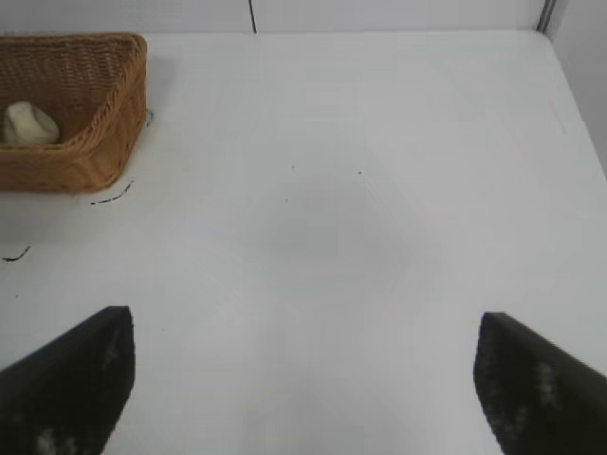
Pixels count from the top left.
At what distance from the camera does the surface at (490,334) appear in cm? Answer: 11.5
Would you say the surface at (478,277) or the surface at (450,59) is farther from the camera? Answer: surface at (450,59)
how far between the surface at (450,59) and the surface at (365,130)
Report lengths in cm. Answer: 18.5
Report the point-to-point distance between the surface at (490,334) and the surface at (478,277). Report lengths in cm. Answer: 32.1
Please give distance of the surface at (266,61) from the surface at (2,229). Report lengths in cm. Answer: 37.3
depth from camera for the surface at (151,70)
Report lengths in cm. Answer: 64.8
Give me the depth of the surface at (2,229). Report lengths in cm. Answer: 47.3
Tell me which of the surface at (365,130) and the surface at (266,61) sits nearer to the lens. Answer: surface at (365,130)
